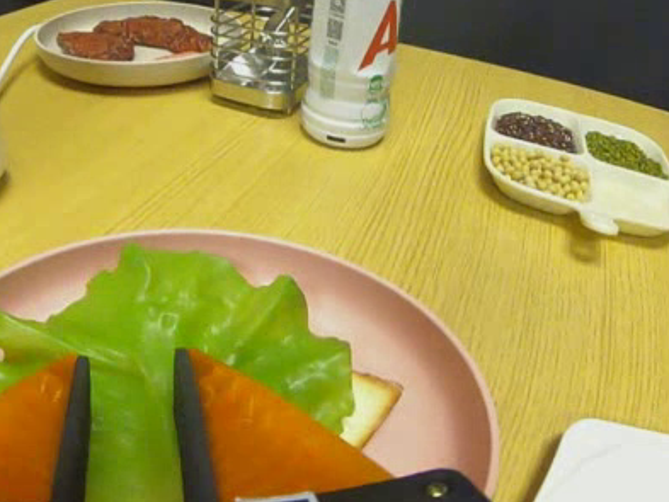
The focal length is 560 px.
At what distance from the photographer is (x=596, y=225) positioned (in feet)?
1.03

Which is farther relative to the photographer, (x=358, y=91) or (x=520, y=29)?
(x=520, y=29)

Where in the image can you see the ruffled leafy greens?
(152, 339)

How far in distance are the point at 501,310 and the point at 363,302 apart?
0.08m

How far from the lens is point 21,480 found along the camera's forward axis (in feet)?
0.27

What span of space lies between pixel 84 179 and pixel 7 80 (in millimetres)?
189

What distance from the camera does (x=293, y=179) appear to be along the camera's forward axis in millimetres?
345

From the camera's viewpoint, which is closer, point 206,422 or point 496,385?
point 206,422

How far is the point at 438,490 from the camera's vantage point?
0.09 m

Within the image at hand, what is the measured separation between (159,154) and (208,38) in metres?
0.21

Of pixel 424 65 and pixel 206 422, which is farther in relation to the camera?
pixel 424 65

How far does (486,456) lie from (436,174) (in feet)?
0.79

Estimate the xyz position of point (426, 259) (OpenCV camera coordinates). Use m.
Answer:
(0.050, 0.007, 0.301)

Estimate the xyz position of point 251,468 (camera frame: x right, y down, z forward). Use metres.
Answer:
(-0.012, 0.048, 0.099)

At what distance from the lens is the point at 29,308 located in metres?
0.20

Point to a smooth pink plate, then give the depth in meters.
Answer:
[441, 373], 0.212 meters

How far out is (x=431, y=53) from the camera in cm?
56.9

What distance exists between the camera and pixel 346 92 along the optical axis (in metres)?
0.36

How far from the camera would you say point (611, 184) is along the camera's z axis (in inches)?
13.91
